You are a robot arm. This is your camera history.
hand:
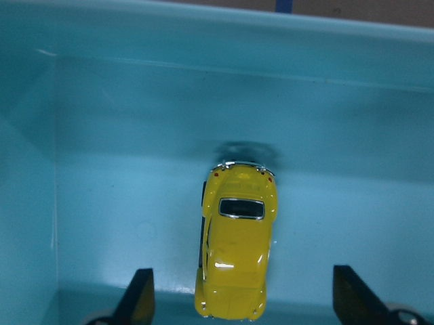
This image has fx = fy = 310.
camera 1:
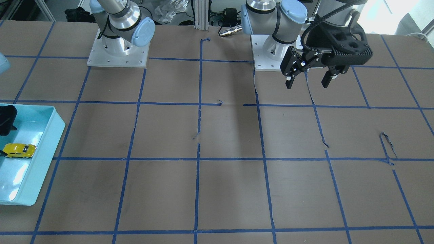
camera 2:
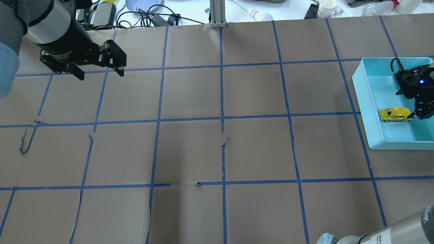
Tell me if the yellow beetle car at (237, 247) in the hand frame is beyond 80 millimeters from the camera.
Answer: yes
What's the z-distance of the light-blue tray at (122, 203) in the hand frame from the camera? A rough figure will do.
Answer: 215 millimeters
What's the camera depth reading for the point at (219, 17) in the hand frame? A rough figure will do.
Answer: 95 millimeters
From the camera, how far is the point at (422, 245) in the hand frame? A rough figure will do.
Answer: 215 millimeters
